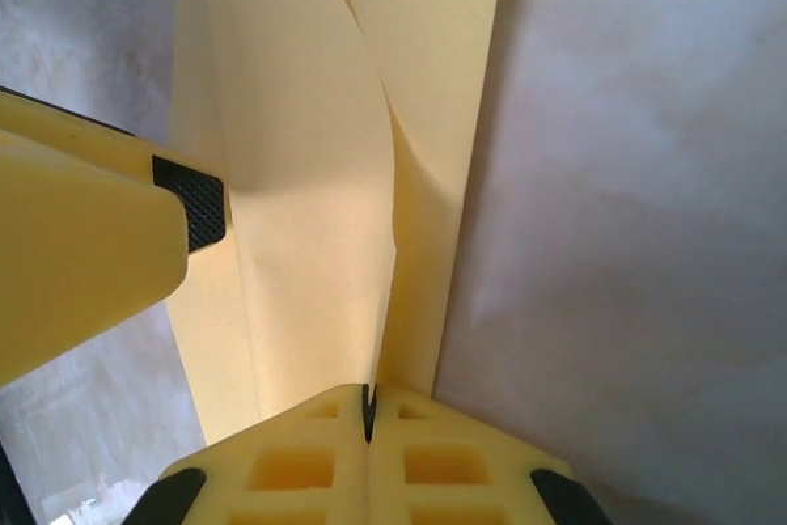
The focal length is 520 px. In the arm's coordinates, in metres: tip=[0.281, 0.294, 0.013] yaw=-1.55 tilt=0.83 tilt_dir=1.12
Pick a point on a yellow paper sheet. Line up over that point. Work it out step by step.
Yellow paper sheet: at (334, 22)
Going straight down, the gripper lands at: (384, 406)
Gap right in the picture ≈ -0.009 m
Gap up in the picture ≈ 0.070 m
Picture right, in the arm's axes = (cos(yaw), sin(yaw)) = (cos(-1.55), sin(-1.55)) = (0.021, -1.000)
Picture up, in the arm's axes = (-sin(yaw), cos(yaw)) = (1.000, 0.021)
Move = gap right × picture right + gap up × picture up = -0.009 × (0.021, -1.000) + 0.070 × (1.000, 0.021) = (0.070, 0.010) m
New position = tip + move = (0.281, 0.294) + (0.070, 0.010) = (0.351, 0.304) m
Length of the move = √(0.070² + 0.010²) = 0.071 m
Lined up already (within 0.02 m)? 0.071 ≥ 0.02, so no
